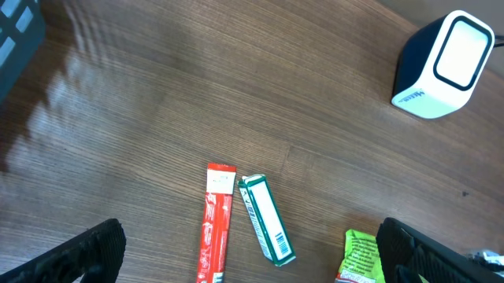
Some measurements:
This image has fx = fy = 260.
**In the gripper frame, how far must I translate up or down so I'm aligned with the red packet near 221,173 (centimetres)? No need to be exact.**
Down 9 centimeters.

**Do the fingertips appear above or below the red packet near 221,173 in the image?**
Below.

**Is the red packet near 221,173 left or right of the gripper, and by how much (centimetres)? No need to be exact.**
Left 3 centimeters.

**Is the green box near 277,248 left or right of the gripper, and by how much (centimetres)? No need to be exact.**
Right 3 centimeters.

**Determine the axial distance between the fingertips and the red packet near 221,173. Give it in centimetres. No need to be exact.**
17 centimeters.

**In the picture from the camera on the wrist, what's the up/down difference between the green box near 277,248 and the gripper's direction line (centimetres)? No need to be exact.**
Down 15 centimeters.

